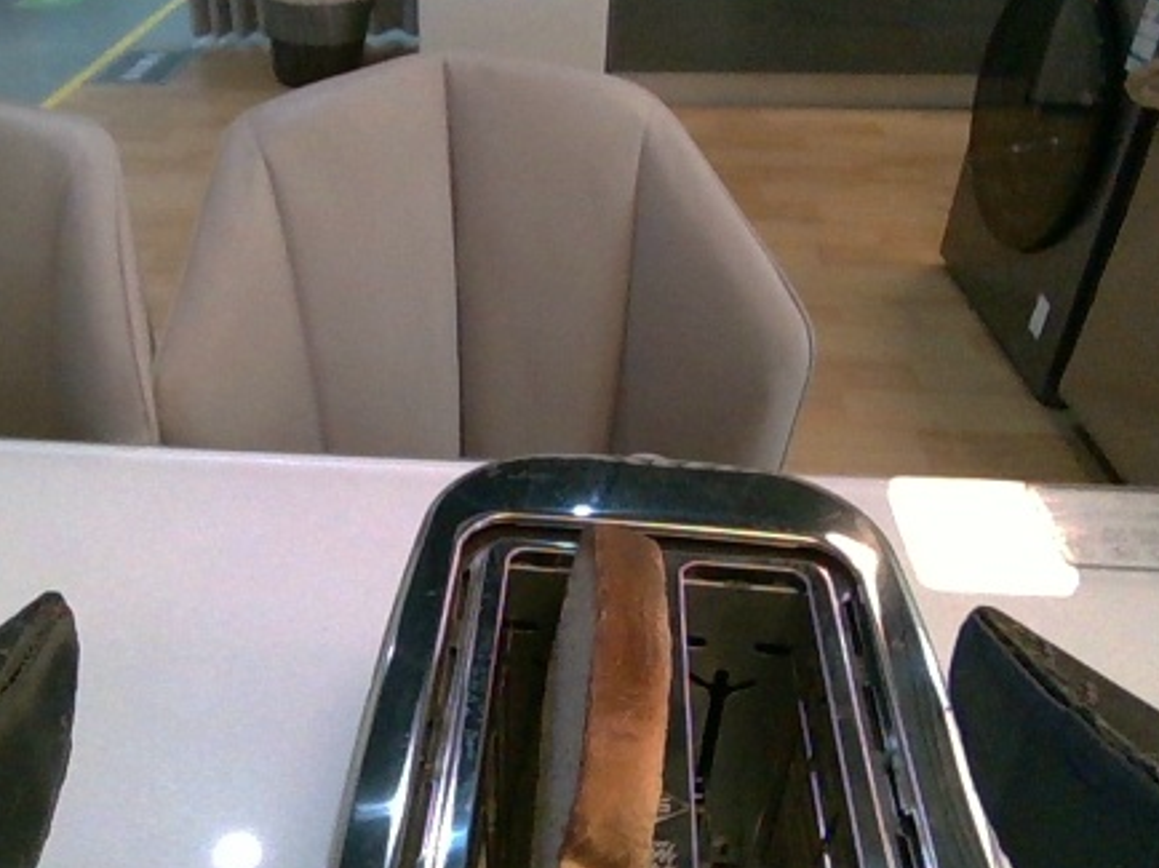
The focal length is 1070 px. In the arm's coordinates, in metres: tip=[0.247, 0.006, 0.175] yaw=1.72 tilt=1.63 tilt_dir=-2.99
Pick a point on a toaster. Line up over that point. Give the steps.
Toaster: at (399, 818)
Where the gripper would land: below the picture
Error right in the picture ≈ -0.019 m
Error up in the picture ≈ 0.102 m
Picture right, in the arm's axes = (cos(yaw), sin(yaw)) = (cos(1.72), sin(1.72)) = (-0.149, 0.989)
Picture up, in the arm's axes = (-sin(yaw), cos(yaw)) = (-0.989, -0.149)
Move = error right × picture right + error up × picture up = -0.019 × (-0.149, 0.989) + 0.102 × (-0.989, -0.149) = (-0.098, -0.034) m
New position = tip + move = (0.247, 0.006) + (-0.098, -0.034) = (0.149, -0.028) m
Length of the move = √((-0.098)² + (-0.034)²) = 0.104 m
Already lined up (within 0.02 m)? 0.104 ≥ 0.02, so no
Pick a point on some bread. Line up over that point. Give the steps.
Bread: at (602, 762)
Where the gripper would land: below the picture
Error right in the picture ≈ 0.026 m
Error up in the picture ≈ 0.086 m
Picture right, in the arm's axes = (cos(yaw), sin(yaw)) = (cos(1.72), sin(1.72)) = (-0.149, 0.989)
Picture up, in the arm's axes = (-sin(yaw), cos(yaw)) = (-0.989, -0.149)
Move = error right × picture right + error up × picture up = 0.026 × (-0.149, 0.989) + 0.086 × (-0.989, -0.149) = (-0.089, 0.013) m
New position = tip + move = (0.247, 0.006) + (-0.089, 0.013) = (0.158, 0.019) m
Length of the move = √((-0.089)² + 0.013²) = 0.090 m
Already lined up (within 0.02 m)? 0.090 ≥ 0.02, so no
